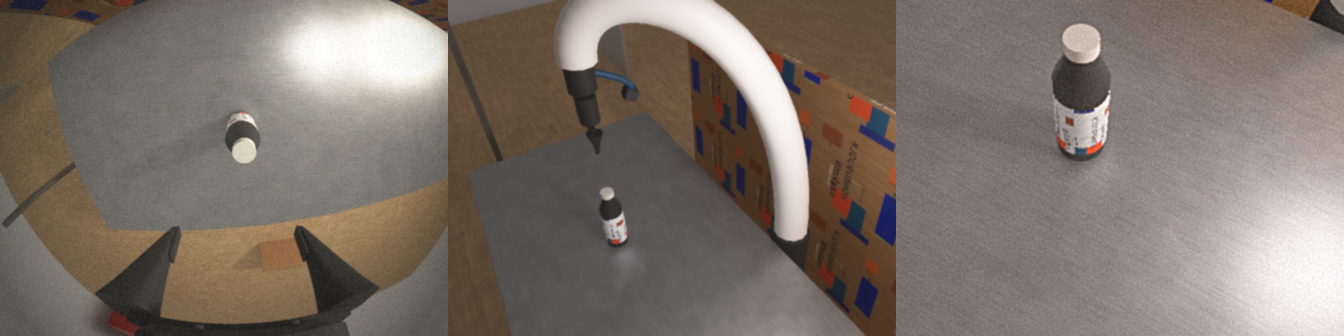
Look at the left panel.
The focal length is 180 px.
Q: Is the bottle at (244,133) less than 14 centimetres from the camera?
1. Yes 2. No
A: 2.
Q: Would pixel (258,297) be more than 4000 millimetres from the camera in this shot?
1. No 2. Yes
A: 1.
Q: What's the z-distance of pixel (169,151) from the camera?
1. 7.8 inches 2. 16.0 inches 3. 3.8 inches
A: 2.
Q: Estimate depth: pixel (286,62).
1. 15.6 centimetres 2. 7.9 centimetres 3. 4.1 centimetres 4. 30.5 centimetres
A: 4.
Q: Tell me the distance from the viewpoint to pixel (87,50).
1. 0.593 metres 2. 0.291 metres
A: 2.
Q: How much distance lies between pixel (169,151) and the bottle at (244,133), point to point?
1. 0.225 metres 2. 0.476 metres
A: 1.
